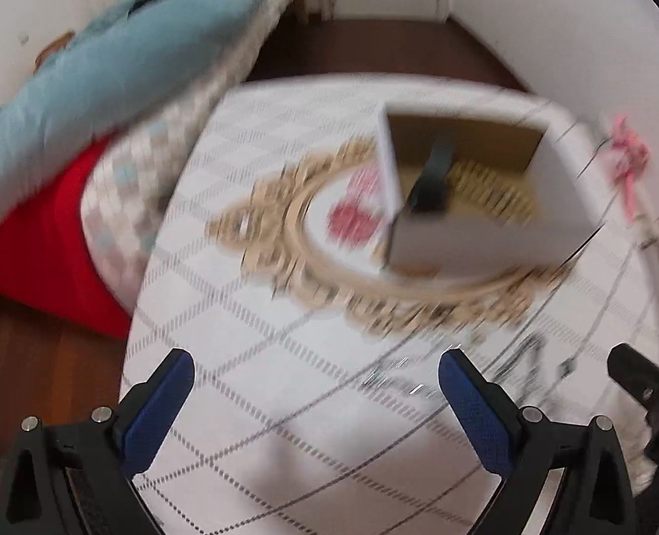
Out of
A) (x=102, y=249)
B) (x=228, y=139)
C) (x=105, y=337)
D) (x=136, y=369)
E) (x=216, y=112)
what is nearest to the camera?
(x=136, y=369)

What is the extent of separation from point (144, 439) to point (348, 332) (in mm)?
165

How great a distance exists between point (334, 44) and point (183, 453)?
181.3cm

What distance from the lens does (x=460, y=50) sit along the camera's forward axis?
1.274 meters

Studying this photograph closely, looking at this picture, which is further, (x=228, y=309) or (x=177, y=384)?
(x=228, y=309)

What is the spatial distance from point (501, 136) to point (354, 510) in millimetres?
331

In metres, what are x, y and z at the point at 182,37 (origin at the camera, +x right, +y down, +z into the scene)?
(-0.222, -0.356, 0.316)

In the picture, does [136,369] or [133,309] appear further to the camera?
[133,309]

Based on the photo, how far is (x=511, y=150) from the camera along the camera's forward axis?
0.241m

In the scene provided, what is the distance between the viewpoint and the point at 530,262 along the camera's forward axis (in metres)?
0.211

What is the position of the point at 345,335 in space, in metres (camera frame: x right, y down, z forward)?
(0.011, 0.049, 0.212)

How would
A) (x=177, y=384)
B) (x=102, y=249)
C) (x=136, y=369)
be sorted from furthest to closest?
(x=102, y=249) > (x=136, y=369) > (x=177, y=384)

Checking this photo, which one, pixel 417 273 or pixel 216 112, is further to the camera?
pixel 216 112

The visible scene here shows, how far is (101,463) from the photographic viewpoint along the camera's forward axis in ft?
0.138

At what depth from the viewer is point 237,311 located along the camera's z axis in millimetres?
226

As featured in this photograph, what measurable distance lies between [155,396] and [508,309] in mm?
240

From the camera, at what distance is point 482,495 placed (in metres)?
0.147

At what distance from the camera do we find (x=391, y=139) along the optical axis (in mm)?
247

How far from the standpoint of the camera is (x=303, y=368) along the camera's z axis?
0.203 meters

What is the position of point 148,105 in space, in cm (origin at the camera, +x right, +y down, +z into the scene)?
(-25.7, -23.3, 32.3)

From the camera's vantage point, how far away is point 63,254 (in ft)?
0.892

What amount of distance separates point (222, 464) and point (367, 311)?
0.160 meters

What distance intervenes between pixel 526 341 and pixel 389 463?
140mm
